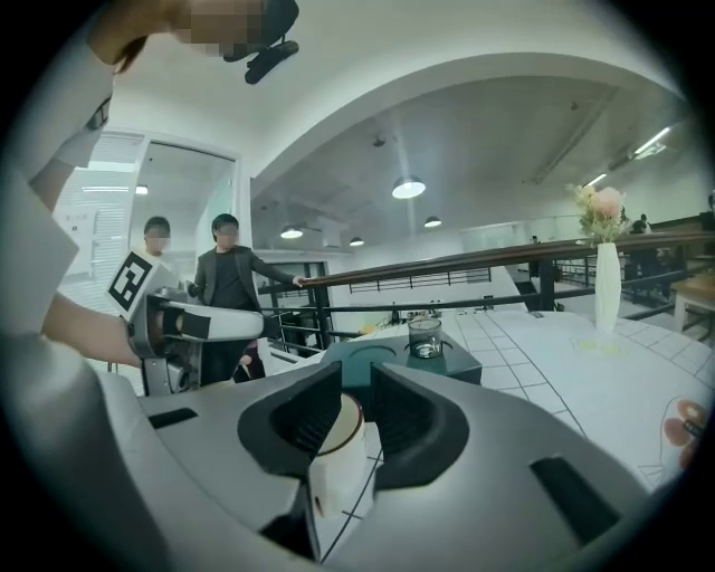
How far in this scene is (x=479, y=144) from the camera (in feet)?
7.68

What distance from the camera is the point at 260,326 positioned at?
0.473ft

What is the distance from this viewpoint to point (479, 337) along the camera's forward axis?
14.75 inches

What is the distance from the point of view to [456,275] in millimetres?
5295

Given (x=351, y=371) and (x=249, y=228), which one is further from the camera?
(x=249, y=228)

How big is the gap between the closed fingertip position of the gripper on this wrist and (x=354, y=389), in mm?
123

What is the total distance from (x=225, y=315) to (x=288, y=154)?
168.9 cm

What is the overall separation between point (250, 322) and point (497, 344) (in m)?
0.48

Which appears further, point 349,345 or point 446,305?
point 446,305

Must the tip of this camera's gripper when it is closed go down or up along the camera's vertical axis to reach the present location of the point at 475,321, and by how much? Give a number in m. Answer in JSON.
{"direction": "down", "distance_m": 0.075}

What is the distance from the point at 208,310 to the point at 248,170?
2.00 m

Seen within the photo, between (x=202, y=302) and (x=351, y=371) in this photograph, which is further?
(x=202, y=302)

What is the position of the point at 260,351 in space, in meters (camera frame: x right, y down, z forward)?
(-0.898, 0.631, 1.362)

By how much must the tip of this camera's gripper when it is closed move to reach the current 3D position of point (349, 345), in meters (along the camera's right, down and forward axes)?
(-0.012, 0.072, 0.215)

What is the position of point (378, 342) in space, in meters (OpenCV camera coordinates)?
(0.038, 0.117, 0.319)

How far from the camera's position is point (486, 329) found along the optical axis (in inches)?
16.26

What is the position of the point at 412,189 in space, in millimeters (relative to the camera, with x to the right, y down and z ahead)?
(793, -1369, 2225)

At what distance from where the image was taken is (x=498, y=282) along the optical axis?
3.89 meters

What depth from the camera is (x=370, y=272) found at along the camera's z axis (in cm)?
94.7

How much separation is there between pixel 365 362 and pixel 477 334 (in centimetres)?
34.5

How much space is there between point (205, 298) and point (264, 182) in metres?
1.34

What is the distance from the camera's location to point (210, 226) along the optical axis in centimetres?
120.3

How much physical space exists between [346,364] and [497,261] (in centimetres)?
75.2

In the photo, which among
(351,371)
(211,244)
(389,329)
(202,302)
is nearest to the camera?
(351,371)

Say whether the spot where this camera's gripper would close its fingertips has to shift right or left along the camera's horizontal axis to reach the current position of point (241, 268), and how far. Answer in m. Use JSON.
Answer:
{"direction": "left", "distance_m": 0.877}

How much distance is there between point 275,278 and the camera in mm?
1286

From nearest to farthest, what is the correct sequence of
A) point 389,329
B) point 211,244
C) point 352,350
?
point 352,350 → point 389,329 → point 211,244
